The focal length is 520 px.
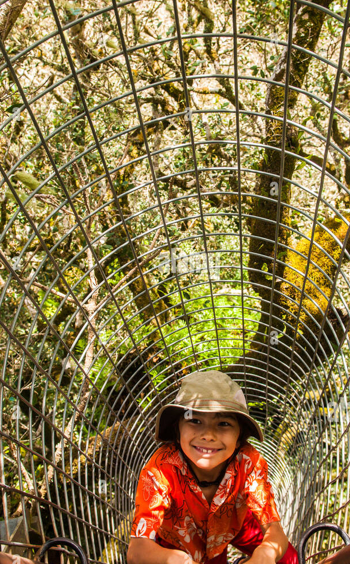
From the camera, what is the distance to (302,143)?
3368 millimetres

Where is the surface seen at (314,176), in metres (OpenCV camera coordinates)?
(1.16, -0.88, 4.31)

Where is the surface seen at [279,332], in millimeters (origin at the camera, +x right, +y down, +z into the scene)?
(445, 214, 2206)

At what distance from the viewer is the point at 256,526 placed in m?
1.94

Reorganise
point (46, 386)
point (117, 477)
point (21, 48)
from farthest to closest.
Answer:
point (21, 48)
point (117, 477)
point (46, 386)

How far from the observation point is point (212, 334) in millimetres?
3501

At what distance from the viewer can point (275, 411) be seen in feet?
9.41

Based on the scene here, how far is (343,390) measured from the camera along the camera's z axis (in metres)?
1.62

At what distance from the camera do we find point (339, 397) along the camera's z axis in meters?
1.72

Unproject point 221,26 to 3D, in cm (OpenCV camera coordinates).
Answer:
(33, -180, 370)

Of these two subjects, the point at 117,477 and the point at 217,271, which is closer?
the point at 117,477

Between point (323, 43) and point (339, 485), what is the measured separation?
3.17 meters

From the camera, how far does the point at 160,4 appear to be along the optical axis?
10.9 feet

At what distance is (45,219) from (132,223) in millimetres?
1948

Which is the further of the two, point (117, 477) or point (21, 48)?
point (21, 48)

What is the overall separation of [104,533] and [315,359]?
4.63ft

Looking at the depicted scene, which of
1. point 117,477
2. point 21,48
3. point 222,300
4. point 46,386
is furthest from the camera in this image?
point 222,300

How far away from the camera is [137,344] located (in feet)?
6.99

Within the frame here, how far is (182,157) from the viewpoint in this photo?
350cm

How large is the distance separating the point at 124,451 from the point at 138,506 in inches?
32.8

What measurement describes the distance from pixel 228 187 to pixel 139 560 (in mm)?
2622

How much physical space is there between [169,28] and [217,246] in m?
1.52
